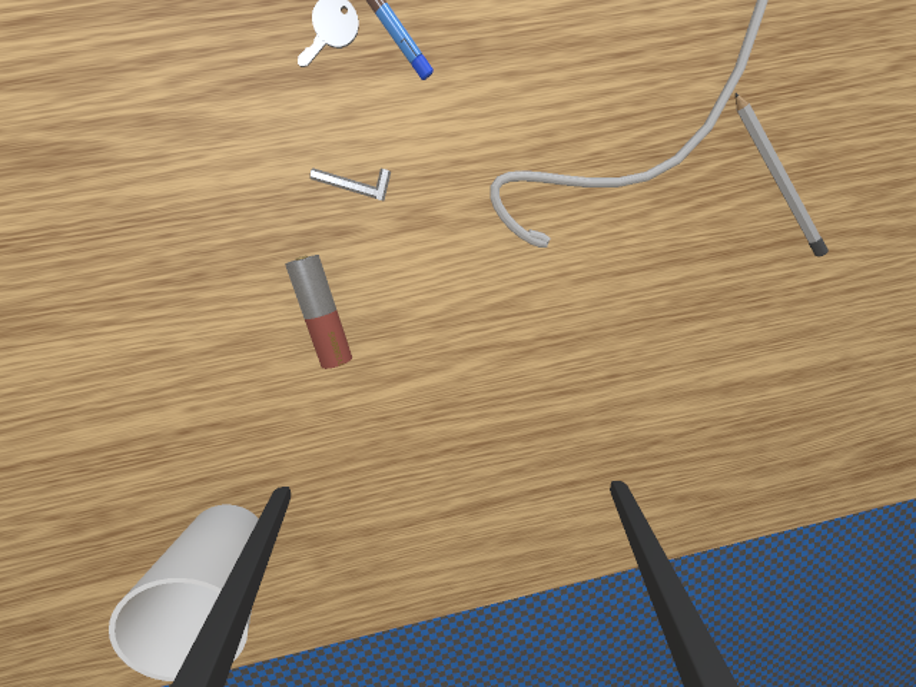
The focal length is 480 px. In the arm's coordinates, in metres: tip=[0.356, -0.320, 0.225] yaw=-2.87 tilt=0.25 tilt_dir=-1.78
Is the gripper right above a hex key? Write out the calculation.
Hex key: pixel (352, 183)
Where the gripper would land: (416, 328)
Error right in the image ~ -0.035 m
Error up in the image ~ 0.093 m
Image right, in the arm's axes = (cos(yaw), sin(yaw)) = (cos(-2.87), sin(-2.87)) = (-0.963, -0.268)
Image up, in the arm's axes = (-sin(yaw), cos(yaw)) = (0.268, -0.963)
Move = error right * image right + error up * image up = -0.035 * (-0.963, -0.268) + 0.093 * (0.268, -0.963) = (0.059, -0.080) m
Target = tip + move = (0.356, -0.320) + (0.059, -0.080) = (0.415, -0.400) m
Length of the move = sqrt(0.059**2 + (-0.080)**2) = 0.099 m
Lined up (within 0.02 m)? 0.099 >= 0.02, so no
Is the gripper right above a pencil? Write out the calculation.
Pencil: pixel (780, 176)
Where the gripper would land: (416, 328)
Error right in the image ~ 0.250 m
Error up in the image ~ 0.097 m
Image right, in the arm's axes = (cos(yaw), sin(yaw)) = (cos(-2.87), sin(-2.87)) = (-0.963, -0.268)
Image up, in the arm's axes = (-sin(yaw), cos(yaw)) = (0.268, -0.963)
Move = error right * image right + error up * image up = 0.250 * (-0.963, -0.268) + 0.097 * (0.268, -0.963) = (-0.215, -0.160) m
Target = tip + move = (0.356, -0.320) + (-0.215, -0.160) = (0.141, -0.480) m
Length of the move = sqrt((-0.215)**2 + (-0.160)**2) = 0.268 m
Lined up (within 0.02 m)? 0.268 >= 0.02, so no
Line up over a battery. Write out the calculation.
Battery: pixel (319, 311)
Where the gripper would land: (416, 328)
Error right in the image ~ -0.059 m
Error up in the image ~ 0.018 m
Image right, in the arm's axes = (cos(yaw), sin(yaw)) = (cos(-2.87), sin(-2.87)) = (-0.963, -0.268)
Image up, in the arm's axes = (-sin(yaw), cos(yaw)) = (0.268, -0.963)
Move = error right * image right + error up * image up = -0.059 * (-0.963, -0.268) + 0.018 * (0.268, -0.963) = (0.062, -0.002) m
Target = tip + move = (0.356, -0.320) + (0.062, -0.002) = (0.418, -0.322) m
Length of the move = sqrt(0.062**2 + (-0.002)**2) = 0.062 m
Lined up to begin with (within 0.02 m)? 0.062 >= 0.02, so no
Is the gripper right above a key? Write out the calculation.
Key: pixel (331, 27)
Where the gripper would land: (416, 328)
Error right in the image ~ -0.042 m
Error up in the image ~ 0.177 m
Image right, in the arm's axes = (cos(yaw), sin(yaw)) = (cos(-2.87), sin(-2.87)) = (-0.963, -0.268)
Image up, in the arm's axes = (-sin(yaw), cos(yaw)) = (0.268, -0.963)
Move = error right * image right + error up * image up = -0.042 * (-0.963, -0.268) + 0.177 * (0.268, -0.963) = (0.088, -0.159) m
Target = tip + move = (0.356, -0.320) + (0.088, -0.159) = (0.444, -0.479) m
Length of the move = sqrt(0.088**2 + (-0.159)**2) = 0.182 m
Lined up (within 0.02 m)? 0.182 >= 0.02, so no
